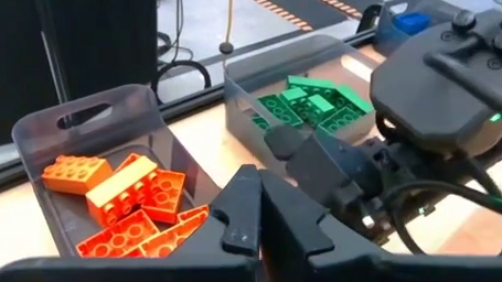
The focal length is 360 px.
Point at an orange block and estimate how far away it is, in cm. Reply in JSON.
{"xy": [77, 173], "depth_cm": 33.1}
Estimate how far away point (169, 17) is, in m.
2.420
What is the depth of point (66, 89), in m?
1.408
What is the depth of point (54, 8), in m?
1.231
